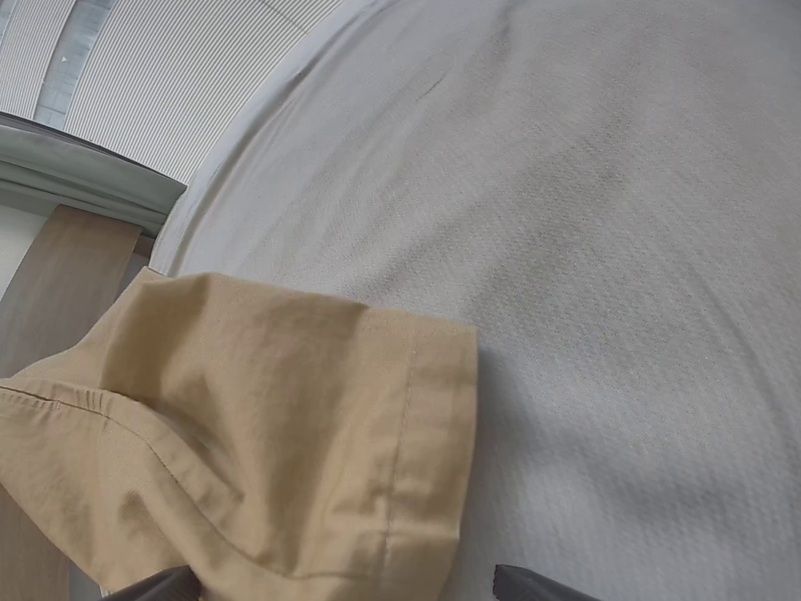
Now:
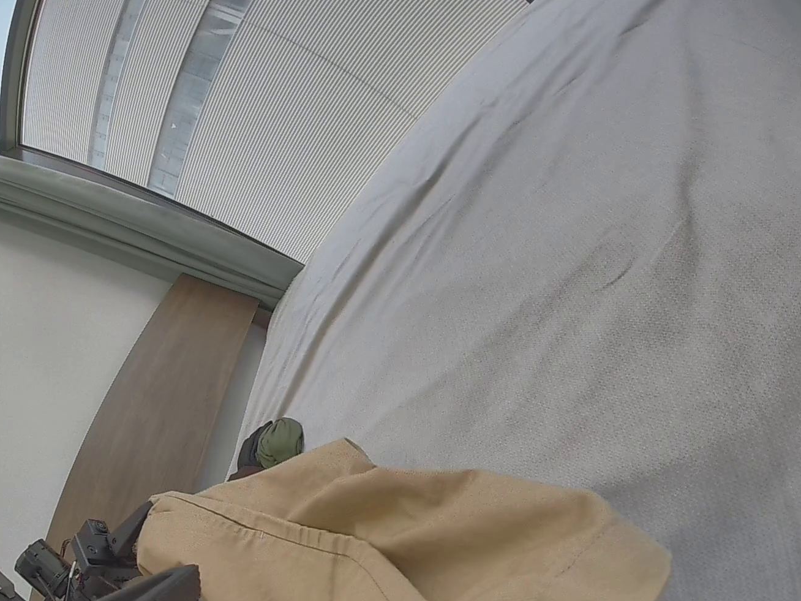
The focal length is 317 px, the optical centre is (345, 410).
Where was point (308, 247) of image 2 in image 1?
[192, 166]
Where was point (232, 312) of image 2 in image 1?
[112, 240]
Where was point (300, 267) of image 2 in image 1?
[184, 189]
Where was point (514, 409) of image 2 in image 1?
[330, 220]
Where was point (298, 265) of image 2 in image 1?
[182, 187]
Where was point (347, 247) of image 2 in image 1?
[224, 154]
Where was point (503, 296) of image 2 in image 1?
[334, 136]
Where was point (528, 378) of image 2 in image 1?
[345, 190]
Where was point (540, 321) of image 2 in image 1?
[361, 142]
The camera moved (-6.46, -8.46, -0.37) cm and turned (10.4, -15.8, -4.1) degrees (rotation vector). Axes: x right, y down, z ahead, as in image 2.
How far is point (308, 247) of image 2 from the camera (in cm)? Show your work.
In image 1: (192, 166)
Lens distortion: too large to triangulate
Depth by eye ≈ 127.6 cm
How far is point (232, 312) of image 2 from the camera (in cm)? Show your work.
In image 1: (112, 240)
Lens distortion: too large to triangulate
Depth by eye ≈ 130.9 cm
